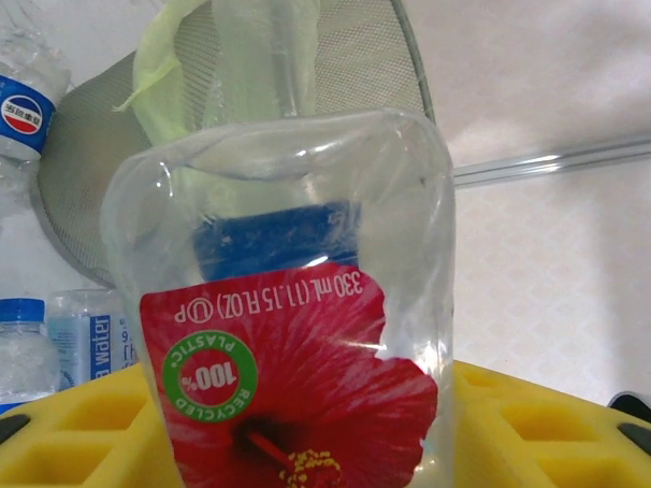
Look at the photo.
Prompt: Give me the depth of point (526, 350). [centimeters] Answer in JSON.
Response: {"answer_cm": 71.0}

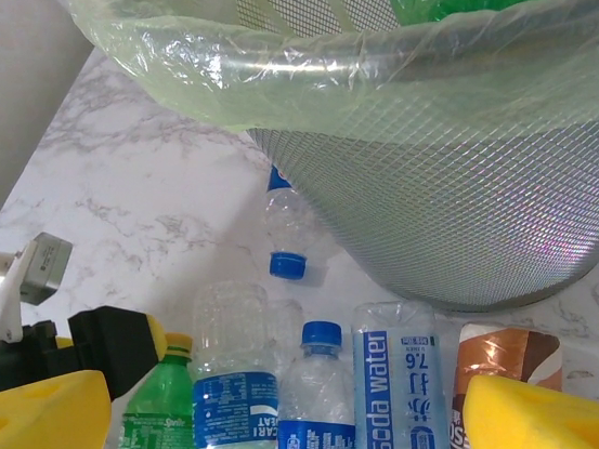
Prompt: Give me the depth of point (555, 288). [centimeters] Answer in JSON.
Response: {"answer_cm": 28.3}

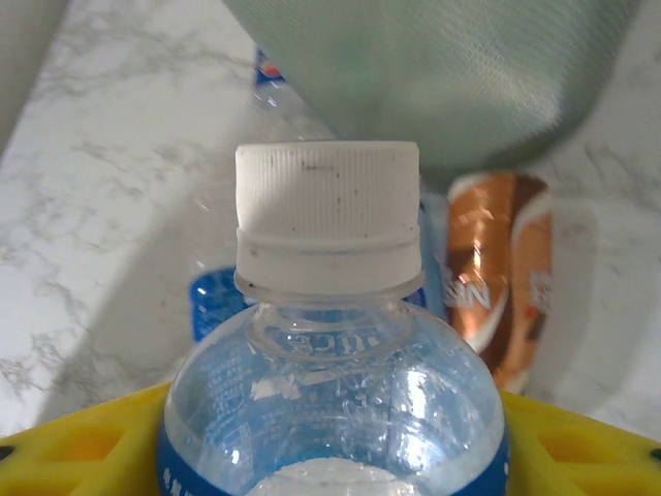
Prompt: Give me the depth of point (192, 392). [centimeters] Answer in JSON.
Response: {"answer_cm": 7.2}

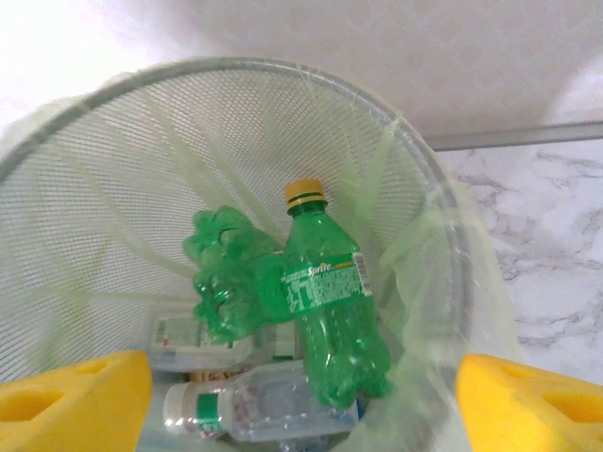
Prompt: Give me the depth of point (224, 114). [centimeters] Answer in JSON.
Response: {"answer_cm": 25.3}

